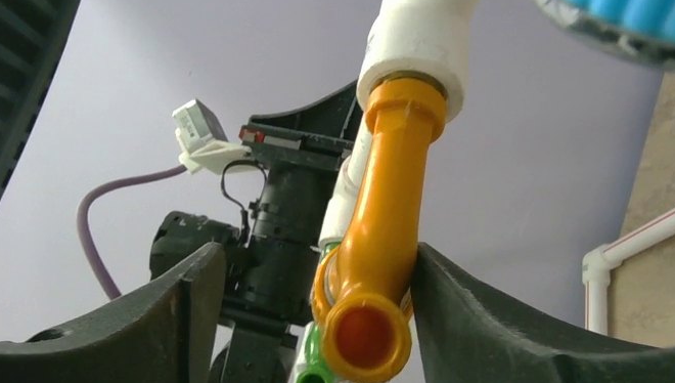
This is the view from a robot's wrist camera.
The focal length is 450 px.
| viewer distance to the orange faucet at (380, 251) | 12.1 centimeters. |
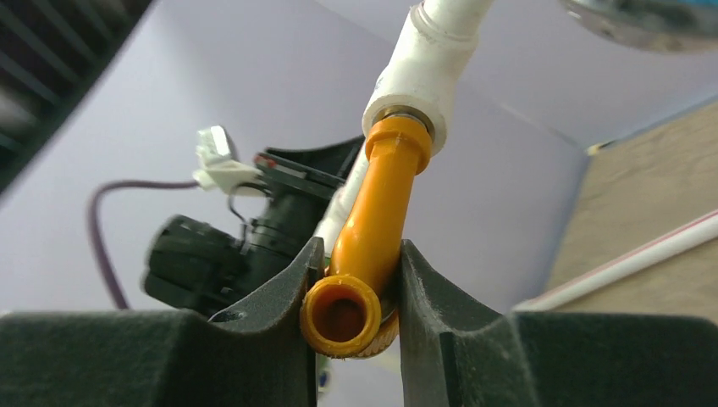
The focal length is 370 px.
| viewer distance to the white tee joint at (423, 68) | 14.6 centimeters. |
